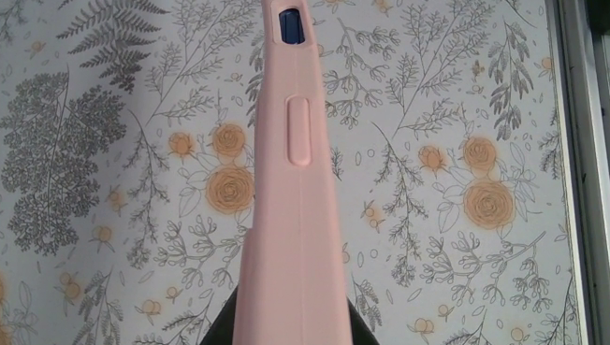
Please report the distance between the lens and pixel column 533, row 146.
A. 0.34 m
B. 0.61 m
C. 0.19 m
A. 0.34 m
Camera-to-pixel column 110, row 70 range?
A. 0.34 m
B. 0.19 m
A. 0.34 m
Report the depth value at pixel column 318, row 40.
A. 0.35 m
B. 0.19 m
A. 0.35 m
From the camera, how far is pixel column 528, row 64?
A. 1.17 m
B. 0.53 m
C. 0.78 m
D. 0.35 m
D. 0.35 m
What depth would a depth sensor at the camera report for pixel column 185, row 279?
A. 0.31 m
B. 0.45 m
C. 0.21 m
A. 0.31 m
Estimate depth: pixel column 512, row 202.
A. 0.21 m
B. 0.33 m
B. 0.33 m
